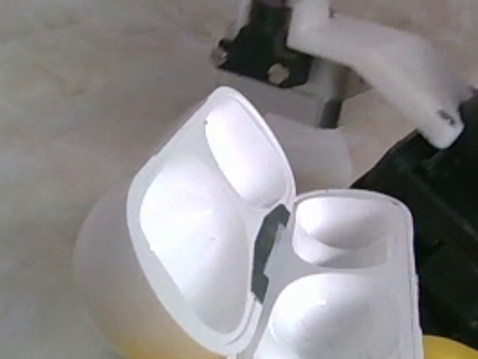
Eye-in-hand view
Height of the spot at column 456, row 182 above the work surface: 5 inches
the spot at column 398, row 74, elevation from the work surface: 5 inches
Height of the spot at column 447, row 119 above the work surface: 5 inches
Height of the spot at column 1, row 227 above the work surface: 0 inches
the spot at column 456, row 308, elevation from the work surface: 5 inches
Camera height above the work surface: 10 inches
